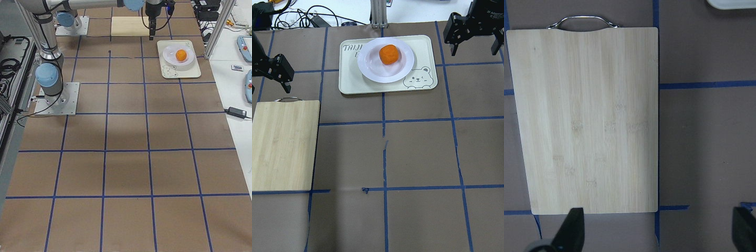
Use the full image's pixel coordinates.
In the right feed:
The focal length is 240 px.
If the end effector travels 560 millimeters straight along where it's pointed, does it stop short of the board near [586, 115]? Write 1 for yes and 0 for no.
0

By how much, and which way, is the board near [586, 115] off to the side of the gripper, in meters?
left by 0.101 meters

